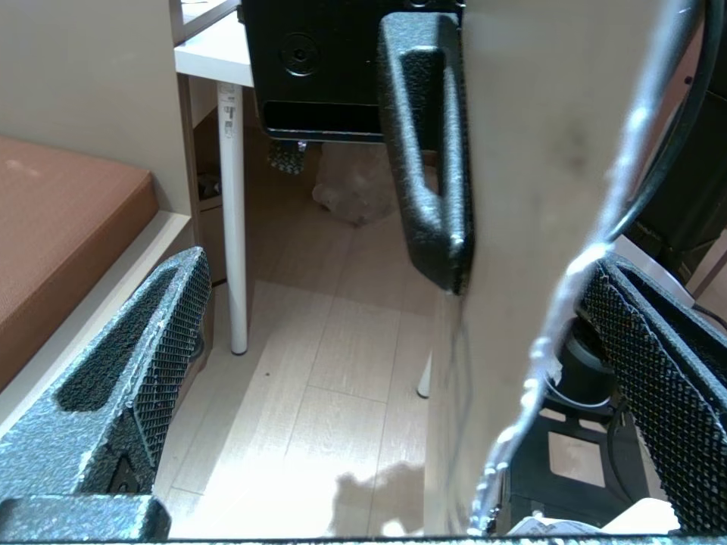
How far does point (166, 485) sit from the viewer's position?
37.08 inches

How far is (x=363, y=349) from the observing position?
1276 millimetres

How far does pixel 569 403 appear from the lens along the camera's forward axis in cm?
55.9

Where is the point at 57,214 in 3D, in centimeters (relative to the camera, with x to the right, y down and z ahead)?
(-44.6, -8.4, 70.4)

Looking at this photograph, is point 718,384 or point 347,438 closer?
point 718,384

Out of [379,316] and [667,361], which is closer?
[667,361]

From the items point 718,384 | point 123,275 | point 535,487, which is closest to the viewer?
point 718,384

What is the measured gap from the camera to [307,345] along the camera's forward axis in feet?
4.113

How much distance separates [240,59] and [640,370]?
2.421 ft

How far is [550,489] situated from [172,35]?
0.753 metres

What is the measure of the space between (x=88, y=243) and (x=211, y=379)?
0.531m

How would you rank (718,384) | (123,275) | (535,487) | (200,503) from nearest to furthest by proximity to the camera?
(718,384)
(535,487)
(123,275)
(200,503)

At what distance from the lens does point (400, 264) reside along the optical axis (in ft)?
5.057

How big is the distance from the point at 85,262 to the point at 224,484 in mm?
528

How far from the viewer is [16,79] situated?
0.777 meters

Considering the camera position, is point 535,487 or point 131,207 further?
point 131,207

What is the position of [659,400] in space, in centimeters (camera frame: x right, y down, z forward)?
(5.3, 2.3, 8.8)

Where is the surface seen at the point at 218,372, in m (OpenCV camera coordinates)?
(-0.343, 0.238, 1.152)

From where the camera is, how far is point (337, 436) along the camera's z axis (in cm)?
108.6

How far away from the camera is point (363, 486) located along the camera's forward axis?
1.013 meters

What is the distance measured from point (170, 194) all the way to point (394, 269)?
790 mm

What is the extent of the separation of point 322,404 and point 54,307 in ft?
2.111

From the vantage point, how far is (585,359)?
0.517 metres
